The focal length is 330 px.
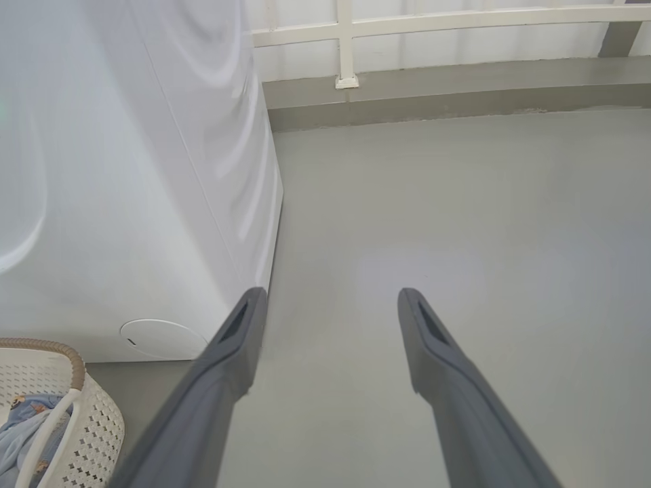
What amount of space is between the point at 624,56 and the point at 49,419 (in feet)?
4.98

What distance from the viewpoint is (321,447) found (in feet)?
1.24

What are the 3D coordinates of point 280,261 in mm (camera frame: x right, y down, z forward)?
(-80, 30, 590)

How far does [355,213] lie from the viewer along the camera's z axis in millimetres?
670

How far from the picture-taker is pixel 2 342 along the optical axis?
1.205 ft

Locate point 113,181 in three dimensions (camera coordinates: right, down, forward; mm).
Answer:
(-154, -45, 239)

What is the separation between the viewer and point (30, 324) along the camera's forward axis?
0.38 meters

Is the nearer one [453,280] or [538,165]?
[453,280]

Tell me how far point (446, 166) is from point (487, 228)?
21.7cm

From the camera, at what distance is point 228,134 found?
371 mm

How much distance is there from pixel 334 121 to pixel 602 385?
32.41 inches

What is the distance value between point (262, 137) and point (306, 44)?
56.5cm

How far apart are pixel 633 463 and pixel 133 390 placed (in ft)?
1.91

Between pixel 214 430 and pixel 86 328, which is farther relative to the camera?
pixel 86 328

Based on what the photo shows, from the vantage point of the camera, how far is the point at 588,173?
693 millimetres

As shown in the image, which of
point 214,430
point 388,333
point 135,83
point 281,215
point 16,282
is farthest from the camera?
point 281,215

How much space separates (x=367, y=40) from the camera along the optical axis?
0.99 metres

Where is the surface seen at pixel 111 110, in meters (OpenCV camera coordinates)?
(-0.132, -0.082, 0.201)

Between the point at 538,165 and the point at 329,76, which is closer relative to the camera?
the point at 538,165

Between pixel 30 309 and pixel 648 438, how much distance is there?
692mm

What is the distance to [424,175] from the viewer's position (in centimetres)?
74.2

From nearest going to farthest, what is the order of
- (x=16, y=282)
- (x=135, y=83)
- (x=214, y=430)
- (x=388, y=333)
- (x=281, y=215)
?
(x=214, y=430), (x=135, y=83), (x=16, y=282), (x=388, y=333), (x=281, y=215)

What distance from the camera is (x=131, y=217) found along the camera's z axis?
0.865ft
